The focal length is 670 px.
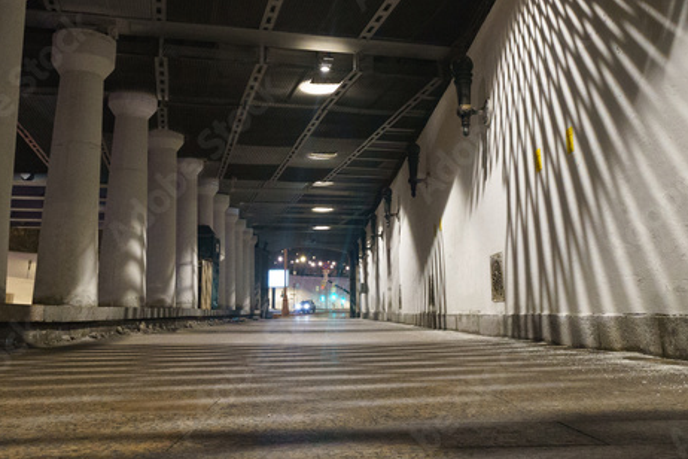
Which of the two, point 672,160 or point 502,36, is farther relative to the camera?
point 502,36

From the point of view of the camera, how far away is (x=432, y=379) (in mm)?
3571

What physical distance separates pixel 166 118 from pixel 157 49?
5194 millimetres

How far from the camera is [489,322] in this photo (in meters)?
9.17

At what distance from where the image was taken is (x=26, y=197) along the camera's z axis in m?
23.8

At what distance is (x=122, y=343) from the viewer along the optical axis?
9027 mm

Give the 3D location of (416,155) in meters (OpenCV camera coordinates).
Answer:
(1.59, -1.68, 14.87)

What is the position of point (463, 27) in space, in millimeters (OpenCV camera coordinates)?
(1866, -3172, 10253)

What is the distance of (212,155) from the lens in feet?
64.8

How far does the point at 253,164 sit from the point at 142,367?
16444 mm

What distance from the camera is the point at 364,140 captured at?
56.2 ft

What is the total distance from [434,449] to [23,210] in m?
27.5

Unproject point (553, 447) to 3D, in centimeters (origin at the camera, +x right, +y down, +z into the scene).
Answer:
(52, 54, 176)

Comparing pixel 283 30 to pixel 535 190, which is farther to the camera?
pixel 283 30

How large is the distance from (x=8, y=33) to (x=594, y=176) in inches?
250

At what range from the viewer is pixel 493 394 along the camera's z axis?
9.42ft

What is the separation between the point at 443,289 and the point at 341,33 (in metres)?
5.00

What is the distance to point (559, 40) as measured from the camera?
6403 millimetres

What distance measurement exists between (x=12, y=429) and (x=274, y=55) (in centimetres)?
964

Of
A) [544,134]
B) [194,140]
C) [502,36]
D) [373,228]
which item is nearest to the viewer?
[544,134]

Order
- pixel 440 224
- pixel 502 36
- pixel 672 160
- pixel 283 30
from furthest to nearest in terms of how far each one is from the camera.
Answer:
pixel 440 224, pixel 283 30, pixel 502 36, pixel 672 160

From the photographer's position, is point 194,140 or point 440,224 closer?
point 440,224

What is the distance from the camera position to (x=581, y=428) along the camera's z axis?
2028mm
